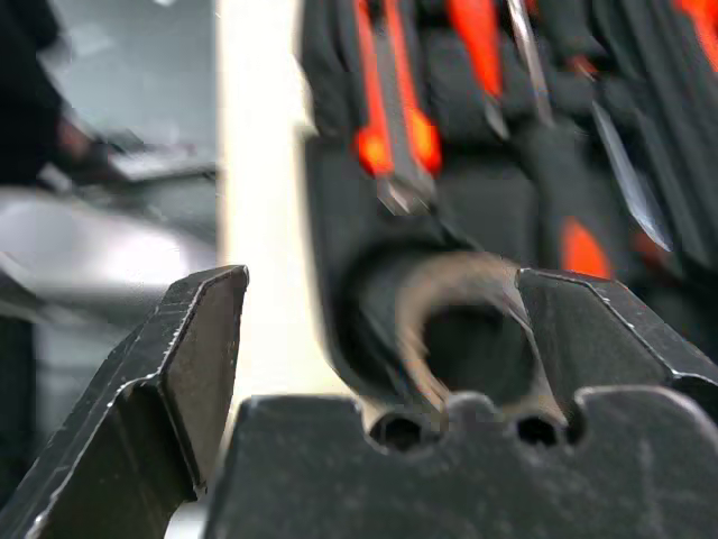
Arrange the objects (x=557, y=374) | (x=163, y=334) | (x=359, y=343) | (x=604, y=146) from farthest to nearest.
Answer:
1. (x=604, y=146)
2. (x=359, y=343)
3. (x=557, y=374)
4. (x=163, y=334)

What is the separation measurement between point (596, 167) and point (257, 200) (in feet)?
0.45

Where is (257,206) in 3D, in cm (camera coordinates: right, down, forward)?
(-4.1, -2.6, 18.9)

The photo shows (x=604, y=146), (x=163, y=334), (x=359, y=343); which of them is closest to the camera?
(x=163, y=334)

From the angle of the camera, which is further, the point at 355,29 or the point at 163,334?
the point at 355,29

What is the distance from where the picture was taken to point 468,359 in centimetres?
14.6

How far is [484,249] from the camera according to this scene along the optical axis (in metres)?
0.16

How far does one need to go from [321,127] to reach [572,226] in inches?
3.95

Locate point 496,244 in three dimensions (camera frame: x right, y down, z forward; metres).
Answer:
(0.050, -0.008, 0.158)

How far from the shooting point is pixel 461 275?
0.15 m

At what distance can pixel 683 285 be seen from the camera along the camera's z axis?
0.15m

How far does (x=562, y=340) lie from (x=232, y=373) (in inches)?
2.49

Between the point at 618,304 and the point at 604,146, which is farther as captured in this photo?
the point at 604,146

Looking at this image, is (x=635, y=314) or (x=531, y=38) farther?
(x=531, y=38)

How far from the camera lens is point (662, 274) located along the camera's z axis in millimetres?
159

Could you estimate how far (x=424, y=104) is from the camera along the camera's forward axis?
18.7cm

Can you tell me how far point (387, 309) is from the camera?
0.15m

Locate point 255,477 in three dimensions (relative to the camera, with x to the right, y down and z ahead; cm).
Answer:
(-1.1, 2.3, 4.8)

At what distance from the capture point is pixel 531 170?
172mm

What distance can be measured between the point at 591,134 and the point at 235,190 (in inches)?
5.92

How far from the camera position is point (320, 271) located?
0.15 m

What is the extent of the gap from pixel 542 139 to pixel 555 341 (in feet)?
0.37

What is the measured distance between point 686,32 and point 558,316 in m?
0.18
